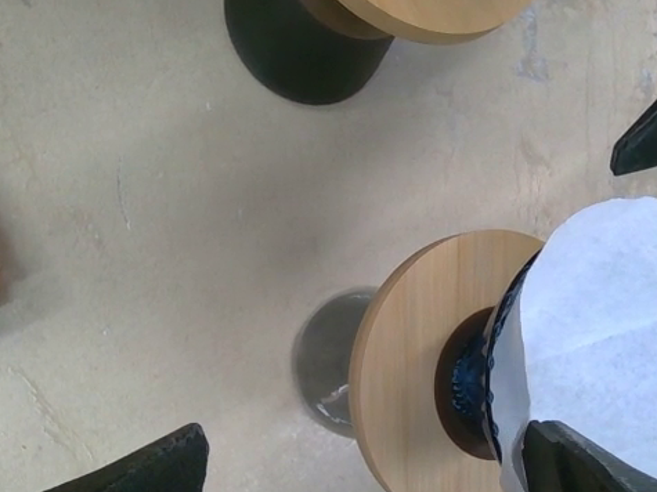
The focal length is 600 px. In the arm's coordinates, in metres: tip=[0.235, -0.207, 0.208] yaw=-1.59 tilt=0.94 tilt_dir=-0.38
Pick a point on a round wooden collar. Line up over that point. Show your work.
Round wooden collar: pixel (448, 282)
Where the gripper would land: (229, 380)
Error right in the image ≈ 0.053 m
Error up in the image ≈ 0.044 m
Image right, in the arm's axes = (cos(yaw), sin(yaw)) = (cos(-1.59), sin(-1.59)) = (-0.019, -1.000)
Image up, in the arm's axes = (-sin(yaw), cos(yaw)) = (1.000, -0.019)
Move = error right × image right + error up × image up = 0.053 × (-0.019, -1.000) + 0.044 × (1.000, -0.019) = (0.043, -0.054) m
New position = tip + move = (0.235, -0.207) + (0.043, -0.054) = (0.278, -0.261) m
Length of the move = √(0.043² + (-0.054)²) = 0.069 m
Lined up before moving (within 0.02 m)? 0.069 ≥ 0.02, so no
